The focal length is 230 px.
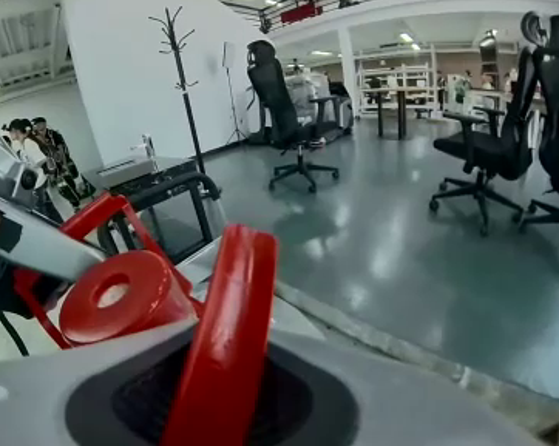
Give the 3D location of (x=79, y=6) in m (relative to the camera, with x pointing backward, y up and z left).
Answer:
(-1.100, 2.025, 1.718)

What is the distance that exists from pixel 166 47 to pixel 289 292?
9.953ft

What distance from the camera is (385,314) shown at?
891mm

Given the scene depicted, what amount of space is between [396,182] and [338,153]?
108.9 cm

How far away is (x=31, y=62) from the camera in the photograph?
6.104 ft

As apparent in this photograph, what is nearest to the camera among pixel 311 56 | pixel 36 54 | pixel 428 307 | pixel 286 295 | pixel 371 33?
pixel 428 307

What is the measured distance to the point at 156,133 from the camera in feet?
7.72

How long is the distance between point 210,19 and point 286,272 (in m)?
3.91

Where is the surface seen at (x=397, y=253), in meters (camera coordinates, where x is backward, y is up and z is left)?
(-1.189, -0.160, -0.607)

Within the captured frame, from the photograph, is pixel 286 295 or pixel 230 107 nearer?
pixel 286 295

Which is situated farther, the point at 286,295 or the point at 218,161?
the point at 218,161

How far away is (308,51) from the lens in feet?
18.84

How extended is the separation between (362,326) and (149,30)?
335.1cm

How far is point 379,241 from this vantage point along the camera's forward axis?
1290 millimetres

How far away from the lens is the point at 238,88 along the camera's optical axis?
3500mm

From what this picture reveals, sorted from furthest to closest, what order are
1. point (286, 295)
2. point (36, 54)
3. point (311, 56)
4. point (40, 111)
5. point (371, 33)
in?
point (311, 56)
point (371, 33)
point (40, 111)
point (36, 54)
point (286, 295)

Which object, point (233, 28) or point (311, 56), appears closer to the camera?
point (233, 28)

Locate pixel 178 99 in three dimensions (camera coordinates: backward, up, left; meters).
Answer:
(-2.520, 1.584, 1.231)

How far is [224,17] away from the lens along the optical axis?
2989 millimetres

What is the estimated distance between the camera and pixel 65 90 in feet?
9.75

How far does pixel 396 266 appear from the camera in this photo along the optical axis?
1.11 meters

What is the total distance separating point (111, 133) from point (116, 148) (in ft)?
0.56

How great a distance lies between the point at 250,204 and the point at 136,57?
2.12m
